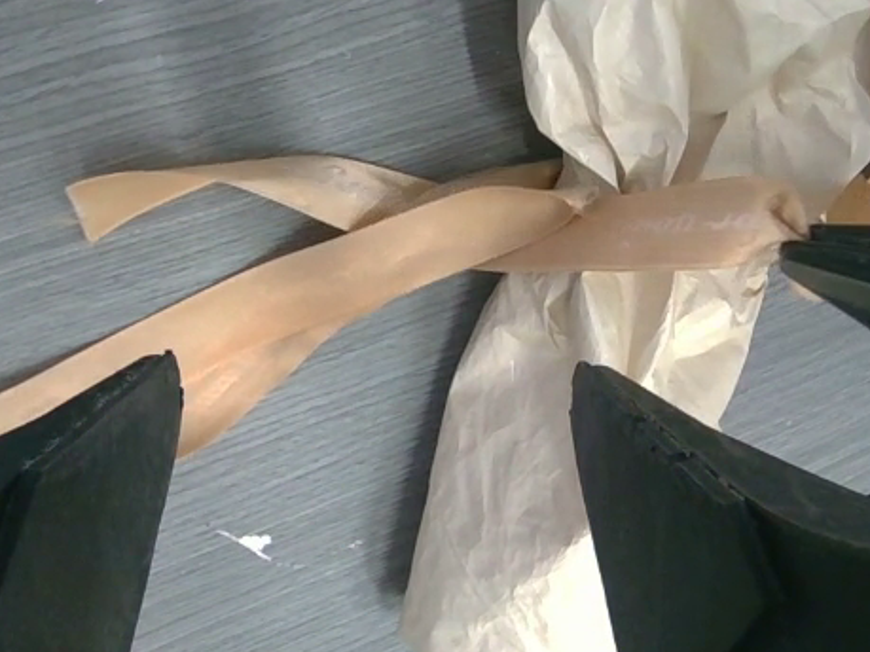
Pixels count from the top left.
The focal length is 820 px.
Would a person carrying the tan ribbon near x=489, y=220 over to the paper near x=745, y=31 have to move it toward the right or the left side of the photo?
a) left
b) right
b
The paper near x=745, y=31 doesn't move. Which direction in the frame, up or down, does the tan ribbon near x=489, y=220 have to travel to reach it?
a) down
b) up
b
